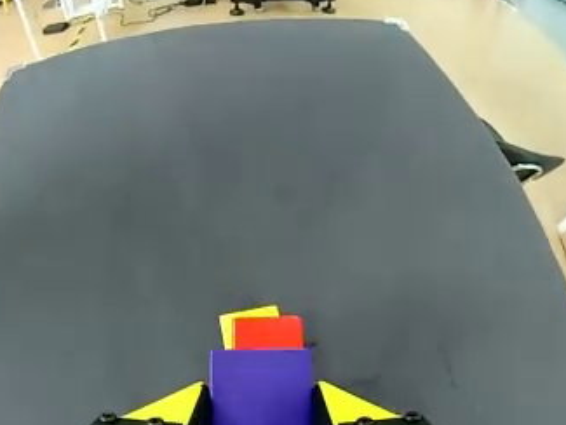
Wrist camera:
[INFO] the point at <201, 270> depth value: 28.9 centimetres
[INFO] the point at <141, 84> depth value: 42.9 centimetres
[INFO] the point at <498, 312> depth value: 28.1 centimetres
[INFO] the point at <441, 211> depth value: 34.0 centimetres
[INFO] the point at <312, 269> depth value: 29.6 centimetres
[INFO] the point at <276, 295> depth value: 28.1 centimetres
